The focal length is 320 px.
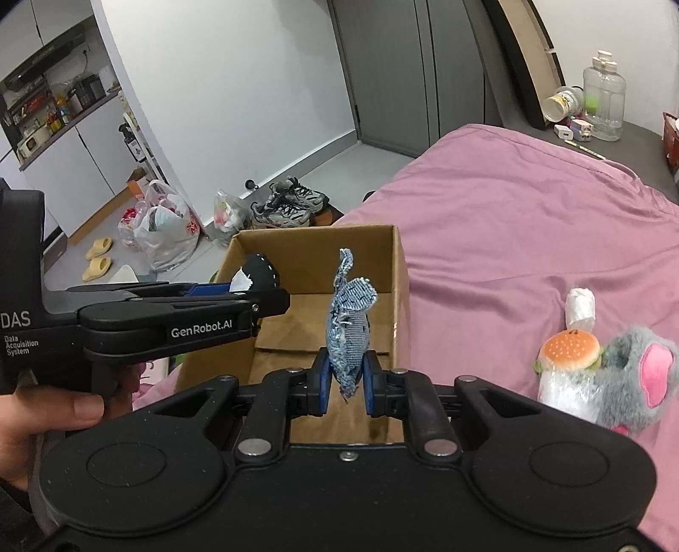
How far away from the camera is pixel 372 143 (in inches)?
61.45

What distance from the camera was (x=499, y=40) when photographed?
50.4 centimetres

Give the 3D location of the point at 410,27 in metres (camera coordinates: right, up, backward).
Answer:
(0.245, 0.985, -0.930)

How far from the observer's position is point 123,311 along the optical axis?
0.11m

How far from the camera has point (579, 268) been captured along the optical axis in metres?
0.29

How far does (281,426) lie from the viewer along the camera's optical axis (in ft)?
0.21

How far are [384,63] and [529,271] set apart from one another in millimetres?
1265

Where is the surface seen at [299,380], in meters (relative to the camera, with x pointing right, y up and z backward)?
(-0.016, -0.033, -0.101)

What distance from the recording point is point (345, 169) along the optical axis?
57.07 inches

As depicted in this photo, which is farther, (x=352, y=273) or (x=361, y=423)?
(x=352, y=273)

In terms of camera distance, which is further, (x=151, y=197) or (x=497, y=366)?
(x=151, y=197)

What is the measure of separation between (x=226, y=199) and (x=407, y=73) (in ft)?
2.97

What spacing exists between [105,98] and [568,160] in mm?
2506

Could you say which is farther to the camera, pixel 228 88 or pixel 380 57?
pixel 380 57

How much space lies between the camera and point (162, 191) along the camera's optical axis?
120.5 centimetres

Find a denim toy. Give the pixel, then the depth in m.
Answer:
[348, 335], 0.126 m

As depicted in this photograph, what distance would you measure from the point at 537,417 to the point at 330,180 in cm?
143.9

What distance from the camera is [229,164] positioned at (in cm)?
119.2
